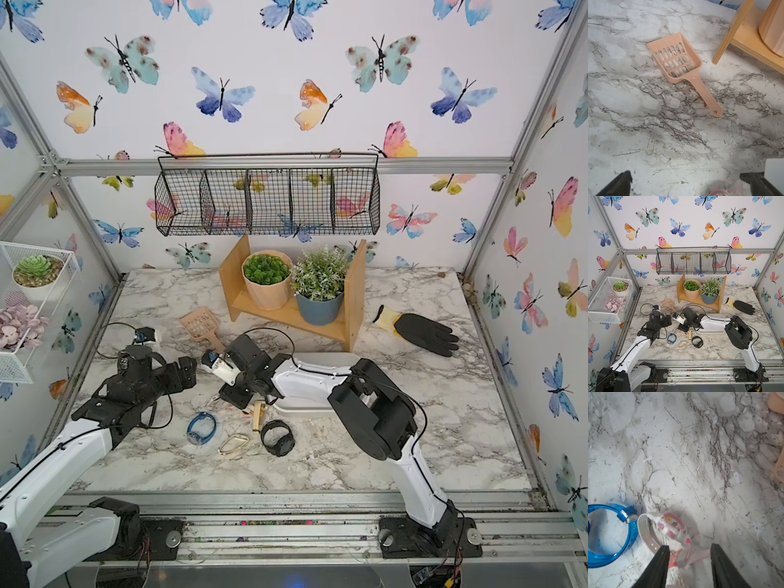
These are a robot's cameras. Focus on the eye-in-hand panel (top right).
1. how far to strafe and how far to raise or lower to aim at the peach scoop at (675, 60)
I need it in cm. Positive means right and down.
(-3, -3)
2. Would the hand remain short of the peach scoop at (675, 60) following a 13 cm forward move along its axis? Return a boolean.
True
